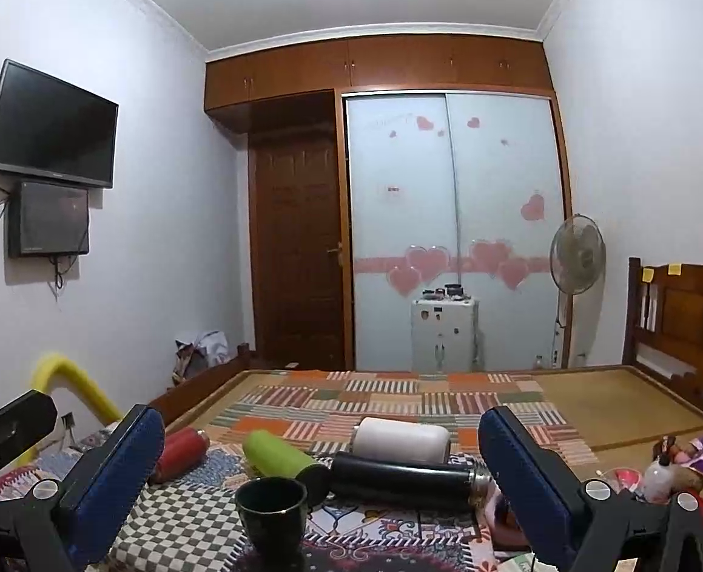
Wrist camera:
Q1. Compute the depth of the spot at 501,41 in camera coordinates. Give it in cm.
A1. about 215.3 cm

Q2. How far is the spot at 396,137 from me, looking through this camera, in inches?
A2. about 93.0 in

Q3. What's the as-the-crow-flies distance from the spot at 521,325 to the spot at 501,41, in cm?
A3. about 203.5 cm

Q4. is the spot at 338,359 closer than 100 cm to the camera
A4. nope

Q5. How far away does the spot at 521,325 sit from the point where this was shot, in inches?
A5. about 90.8 in

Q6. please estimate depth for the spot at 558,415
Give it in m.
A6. about 1.052 m

